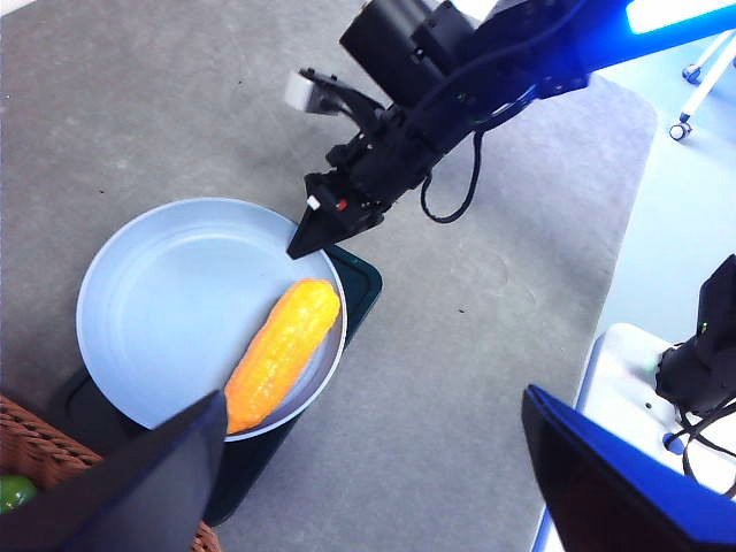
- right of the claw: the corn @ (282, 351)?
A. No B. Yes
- A. No
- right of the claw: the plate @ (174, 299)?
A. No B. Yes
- A. No
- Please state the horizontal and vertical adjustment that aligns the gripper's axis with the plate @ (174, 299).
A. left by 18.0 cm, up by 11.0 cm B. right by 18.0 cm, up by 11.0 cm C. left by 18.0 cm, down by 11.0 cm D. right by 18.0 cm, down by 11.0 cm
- C. left by 18.0 cm, down by 11.0 cm
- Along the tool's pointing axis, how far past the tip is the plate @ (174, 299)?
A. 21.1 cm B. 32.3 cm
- B. 32.3 cm
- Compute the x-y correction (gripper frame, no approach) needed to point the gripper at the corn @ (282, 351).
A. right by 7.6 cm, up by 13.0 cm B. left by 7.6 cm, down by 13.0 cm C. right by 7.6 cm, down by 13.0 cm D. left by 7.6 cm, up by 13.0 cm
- B. left by 7.6 cm, down by 13.0 cm
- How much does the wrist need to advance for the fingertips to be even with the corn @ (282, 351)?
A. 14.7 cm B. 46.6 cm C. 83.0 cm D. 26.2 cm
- D. 26.2 cm
